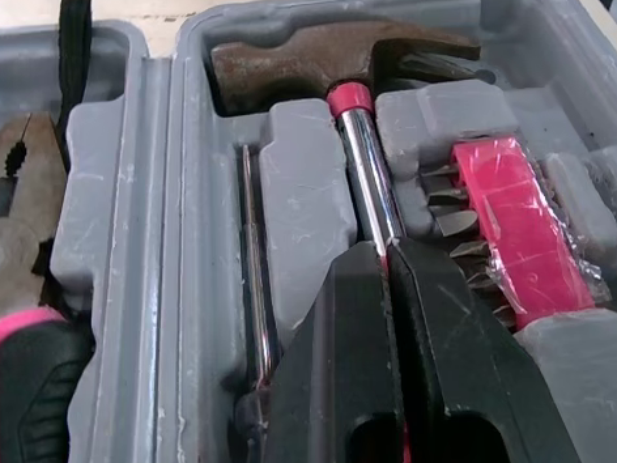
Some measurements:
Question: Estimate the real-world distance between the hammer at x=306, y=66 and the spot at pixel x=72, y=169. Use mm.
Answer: 65 millimetres or so.

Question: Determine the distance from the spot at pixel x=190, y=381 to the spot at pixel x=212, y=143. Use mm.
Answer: Around 61 millimetres.

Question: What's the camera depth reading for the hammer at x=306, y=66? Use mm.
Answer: 137 millimetres.

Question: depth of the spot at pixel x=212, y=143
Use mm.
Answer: Its depth is about 130 millimetres.

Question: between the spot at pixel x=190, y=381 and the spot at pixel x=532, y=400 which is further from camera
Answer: My answer is the spot at pixel x=190, y=381.

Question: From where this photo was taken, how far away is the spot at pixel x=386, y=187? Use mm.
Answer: Approximately 118 millimetres.

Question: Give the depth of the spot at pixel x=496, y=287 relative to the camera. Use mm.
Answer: About 104 millimetres from the camera.

